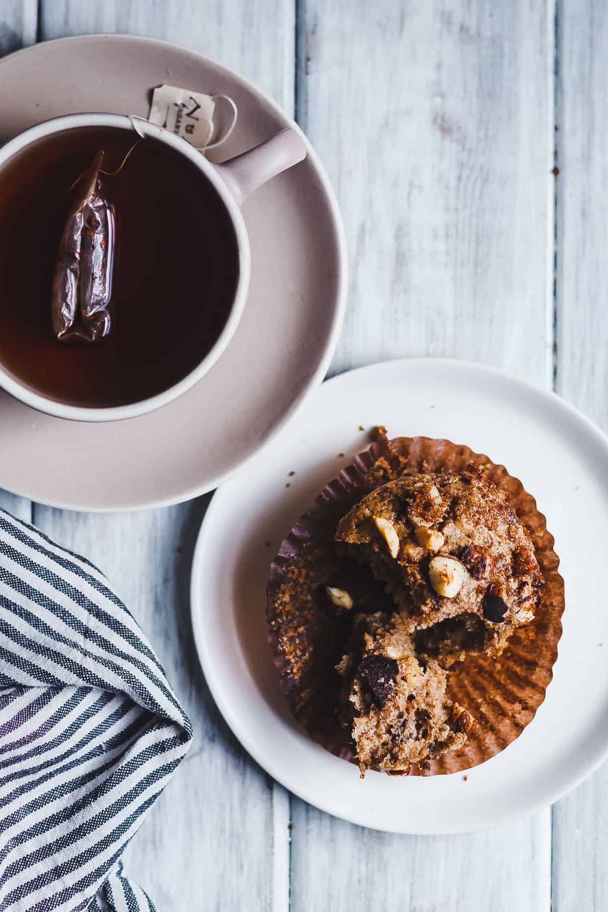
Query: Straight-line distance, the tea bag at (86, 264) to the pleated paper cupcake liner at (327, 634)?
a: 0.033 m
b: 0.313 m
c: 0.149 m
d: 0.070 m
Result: c
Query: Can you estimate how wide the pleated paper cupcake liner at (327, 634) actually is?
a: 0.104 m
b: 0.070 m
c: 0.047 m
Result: a
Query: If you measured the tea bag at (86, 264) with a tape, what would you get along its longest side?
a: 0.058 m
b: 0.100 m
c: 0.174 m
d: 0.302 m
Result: a
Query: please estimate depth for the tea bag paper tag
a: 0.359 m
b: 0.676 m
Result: a
